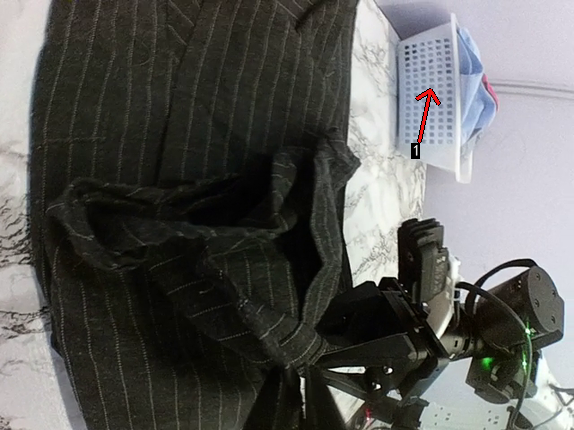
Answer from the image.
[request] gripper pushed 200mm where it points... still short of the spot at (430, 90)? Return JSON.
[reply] {"estimate": true}
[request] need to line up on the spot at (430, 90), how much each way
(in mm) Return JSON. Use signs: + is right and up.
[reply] {"right_mm": 199, "up_mm": 102}
